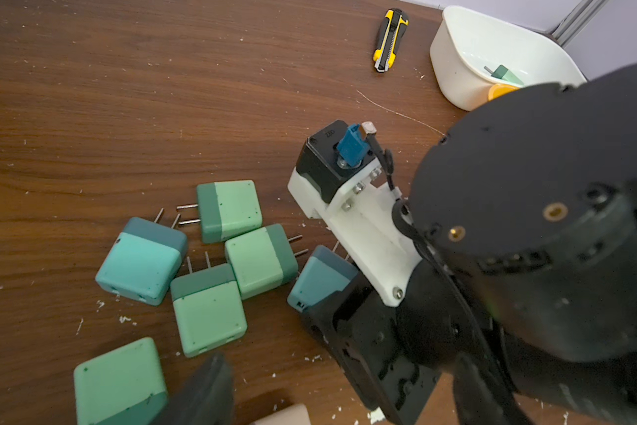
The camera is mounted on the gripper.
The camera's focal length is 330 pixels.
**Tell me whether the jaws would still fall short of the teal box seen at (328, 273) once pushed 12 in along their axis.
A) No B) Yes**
A

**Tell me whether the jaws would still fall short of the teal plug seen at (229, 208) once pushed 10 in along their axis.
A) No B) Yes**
A

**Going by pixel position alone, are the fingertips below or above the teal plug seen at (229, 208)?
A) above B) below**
B

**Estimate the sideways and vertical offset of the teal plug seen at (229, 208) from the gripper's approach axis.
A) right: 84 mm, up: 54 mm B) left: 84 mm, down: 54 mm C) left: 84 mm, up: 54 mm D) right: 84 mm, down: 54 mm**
B

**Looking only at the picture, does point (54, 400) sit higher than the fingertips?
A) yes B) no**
B

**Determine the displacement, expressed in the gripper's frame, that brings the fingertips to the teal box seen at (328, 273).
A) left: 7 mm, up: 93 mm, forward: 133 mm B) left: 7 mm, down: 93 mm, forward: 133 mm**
B

